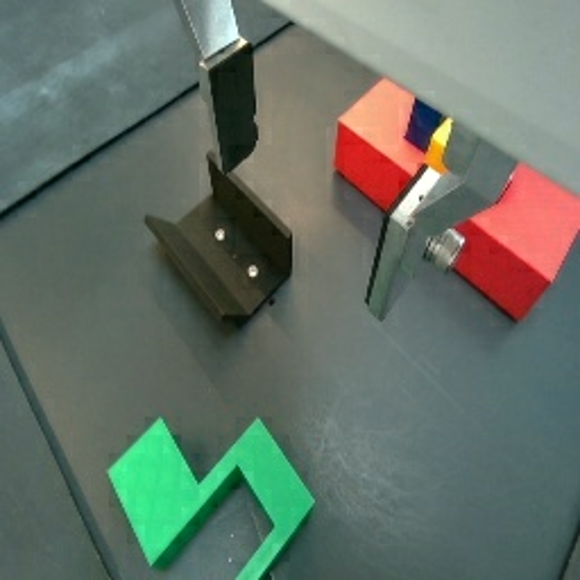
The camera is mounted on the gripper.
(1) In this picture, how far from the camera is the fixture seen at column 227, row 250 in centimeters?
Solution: 36.6 centimeters
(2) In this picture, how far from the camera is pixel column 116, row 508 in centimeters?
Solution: 26.9 centimeters
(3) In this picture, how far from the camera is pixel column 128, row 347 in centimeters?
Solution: 32.6 centimeters
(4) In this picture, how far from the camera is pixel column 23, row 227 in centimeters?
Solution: 39.0 centimeters
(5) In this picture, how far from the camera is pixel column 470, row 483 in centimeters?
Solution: 27.5 centimeters
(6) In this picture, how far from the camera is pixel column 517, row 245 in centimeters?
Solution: 30.6 centimeters
